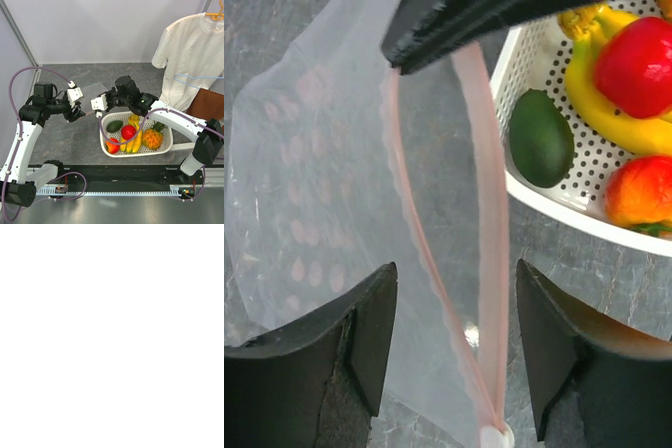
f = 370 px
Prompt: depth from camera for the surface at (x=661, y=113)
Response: It's 29.5 cm away.

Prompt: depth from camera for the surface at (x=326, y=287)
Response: It's 40.0 cm away.

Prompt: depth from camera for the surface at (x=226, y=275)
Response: It's 41.9 cm away.

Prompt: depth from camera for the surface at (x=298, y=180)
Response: It's 42.1 cm away.

